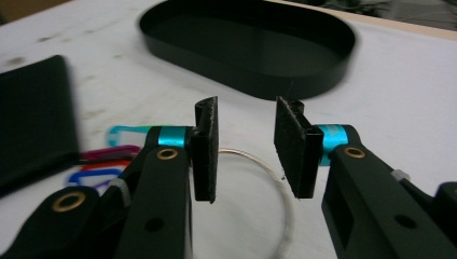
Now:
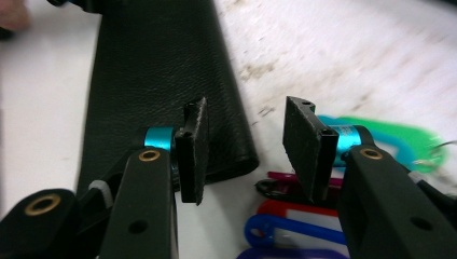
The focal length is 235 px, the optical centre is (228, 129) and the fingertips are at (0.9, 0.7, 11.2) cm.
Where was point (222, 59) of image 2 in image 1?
[69, 109]
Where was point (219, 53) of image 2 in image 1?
[67, 107]
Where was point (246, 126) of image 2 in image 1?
[79, 141]
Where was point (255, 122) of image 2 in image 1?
[87, 139]
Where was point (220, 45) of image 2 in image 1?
[69, 103]
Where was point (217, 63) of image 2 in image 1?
[63, 112]
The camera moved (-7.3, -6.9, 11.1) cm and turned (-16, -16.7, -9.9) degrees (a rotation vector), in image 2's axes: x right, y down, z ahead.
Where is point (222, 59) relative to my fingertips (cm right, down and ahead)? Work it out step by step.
Same point in image 1: (69, 109)
Lens distortion: small
Without the rotation = (69, 109) rotated by (16, 16.7, 9.9) degrees = (157, 27)
Shift in x = 157 - 222 = -65 px
Pixels from centre = 157 - 228 = -71 px
Depth = (focal length * move right - pixels from centre * move ahead) / shift = (235 * (-7.3) - (-71) * 11.1) / (-65) = (-1715.5 - (-788.1)) / (-65) = -927.4 / (-65) = 14.3 cm
Right of the camera = (x - centre x) * depth / focal length = (222 - 228) * 14.3 / 235 = -0.4 cm
Down from the camera = (y - centre y) * depth / focal length = (59 - 129) * 14.3 / 235 = -4.3 cm
Offset = (right, down, depth) - fingertips = (-0.4, -4.3, 14.3) - (0.9, 0.7, 11.2) = (-1.3, -5.0, 3.1) cm
Would the fingertips close on that exact spot? no
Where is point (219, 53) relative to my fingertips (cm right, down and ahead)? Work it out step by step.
Same point in image 1: (67, 107)
Lens distortion: small
Without the rotation = (67, 107) rotated by (16, 16.7, 9.9) degrees = (156, 24)
Shift in x = 156 - 219 = -63 px
Pixels from centre = 156 - 228 = -72 px
Depth = (focal length * move right - pixels from centre * move ahead) / shift = (235 * (-7.3) - (-72) * 11.1) / (-63) = (-1715.5 - (-799.2)) / (-63) = -916.3 / (-63) = 14.5 cm
Right of the camera = (x - centre x) * depth / focal length = (219 - 228) * 14.5 / 235 = -0.6 cm
Down from the camera = (y - centre y) * depth / focal length = (53 - 129) * 14.5 / 235 = -4.7 cm
Offset = (right, down, depth) - fingertips = (-0.6, -4.7, 14.5) - (0.9, 0.7, 11.2) = (-1.5, -5.4, 3.3) cm
Would the fingertips close on that exact spot? no
